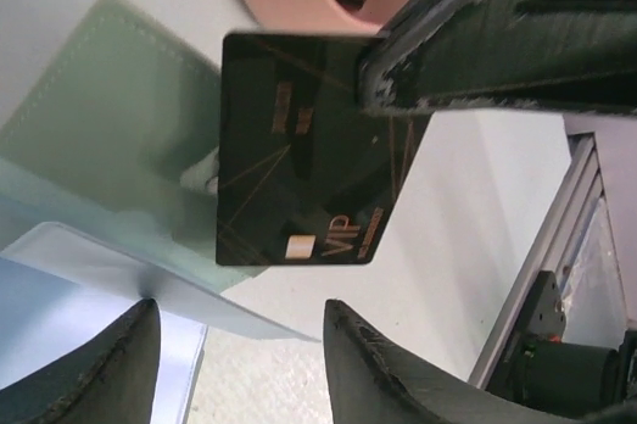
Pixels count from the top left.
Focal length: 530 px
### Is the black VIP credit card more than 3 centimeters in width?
yep

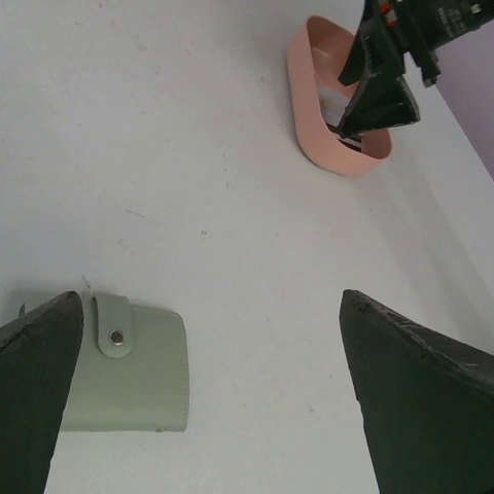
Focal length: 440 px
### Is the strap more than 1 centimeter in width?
yep

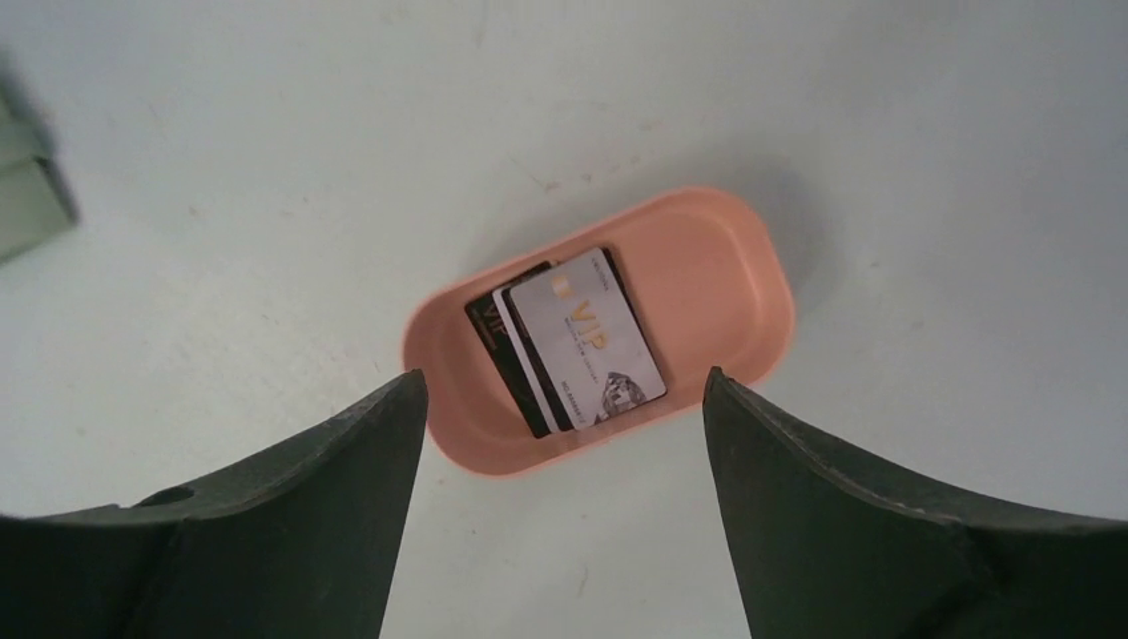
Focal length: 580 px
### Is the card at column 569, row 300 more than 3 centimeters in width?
yep

